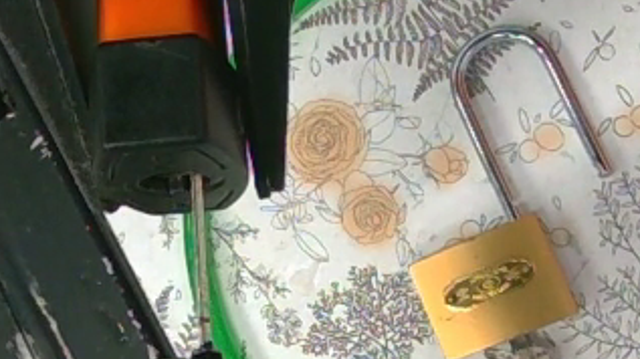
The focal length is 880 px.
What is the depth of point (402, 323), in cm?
38.6
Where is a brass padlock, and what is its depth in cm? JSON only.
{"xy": [489, 285], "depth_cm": 35.8}
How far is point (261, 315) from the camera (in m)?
0.410
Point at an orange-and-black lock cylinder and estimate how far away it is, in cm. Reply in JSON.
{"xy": [162, 67], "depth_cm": 12.2}
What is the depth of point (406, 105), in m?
0.392
